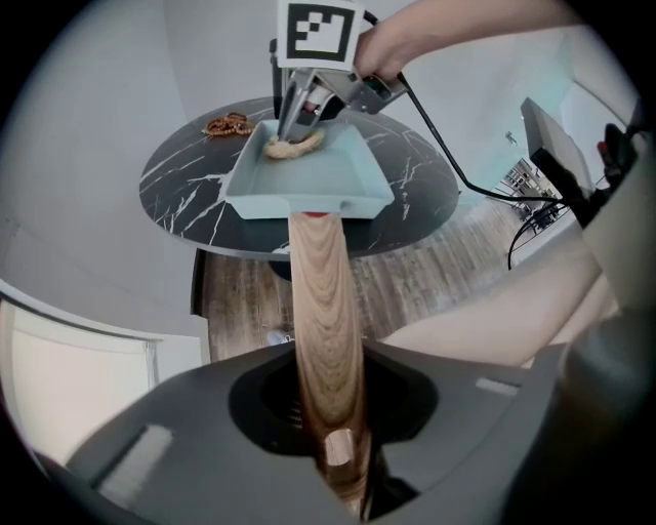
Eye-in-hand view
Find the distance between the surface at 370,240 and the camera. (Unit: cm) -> 16.0
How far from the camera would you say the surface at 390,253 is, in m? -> 1.028
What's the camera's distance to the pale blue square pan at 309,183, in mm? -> 178
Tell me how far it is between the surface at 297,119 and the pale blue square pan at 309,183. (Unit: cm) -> 7.9
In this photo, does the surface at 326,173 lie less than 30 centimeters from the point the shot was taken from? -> Yes
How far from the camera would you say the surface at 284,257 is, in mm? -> 143
